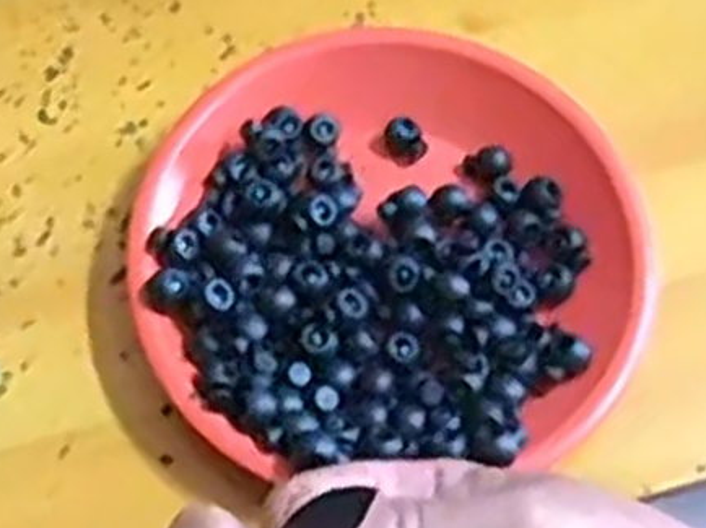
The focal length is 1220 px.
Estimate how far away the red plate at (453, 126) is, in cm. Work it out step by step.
Edges: (123, 253), (654, 253)
Physical size ~ 20.7 cm
Size in the image = 654 - 123 = 531 px
Depth = focal length * physical size / size in the image = 1220 * 20.7 / 531 = 47.6 cm
